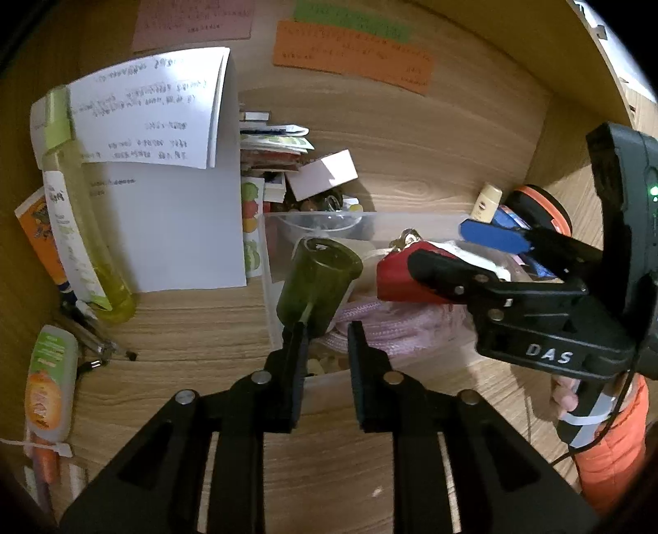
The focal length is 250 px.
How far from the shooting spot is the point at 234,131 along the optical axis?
147 millimetres

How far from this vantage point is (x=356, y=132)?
0.976 ft

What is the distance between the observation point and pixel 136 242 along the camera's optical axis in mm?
185

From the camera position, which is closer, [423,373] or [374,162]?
[423,373]

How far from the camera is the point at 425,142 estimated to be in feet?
1.069

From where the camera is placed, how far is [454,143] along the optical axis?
1.096ft

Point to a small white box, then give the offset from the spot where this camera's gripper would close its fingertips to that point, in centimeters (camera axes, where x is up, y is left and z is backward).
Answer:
(324, 173), offset (13.1, 0.4, -12.1)

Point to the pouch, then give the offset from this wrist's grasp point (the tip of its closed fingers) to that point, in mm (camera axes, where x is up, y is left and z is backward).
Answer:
[395,280], offset (26, -40, -16)

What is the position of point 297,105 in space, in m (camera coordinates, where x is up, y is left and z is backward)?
(0.191, 0.037, -0.257)

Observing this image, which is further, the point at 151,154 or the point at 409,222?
the point at 409,222

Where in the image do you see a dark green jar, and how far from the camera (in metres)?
(316, 283), 0.136 metres

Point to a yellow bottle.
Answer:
[78,229]

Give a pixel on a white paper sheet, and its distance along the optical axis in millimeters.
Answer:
(172,185), 165 millimeters

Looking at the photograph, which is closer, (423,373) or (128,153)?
(128,153)

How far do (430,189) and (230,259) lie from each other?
0.328 metres

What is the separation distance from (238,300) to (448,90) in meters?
0.391

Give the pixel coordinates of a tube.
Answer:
(49, 382)

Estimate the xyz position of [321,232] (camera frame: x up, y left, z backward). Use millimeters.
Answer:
(33, 7, -251)

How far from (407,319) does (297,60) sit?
290 millimetres

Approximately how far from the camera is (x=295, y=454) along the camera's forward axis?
0.137 meters

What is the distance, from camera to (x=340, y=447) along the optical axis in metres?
0.145

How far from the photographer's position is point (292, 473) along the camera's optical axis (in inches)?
4.96

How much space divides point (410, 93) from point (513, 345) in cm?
32.9
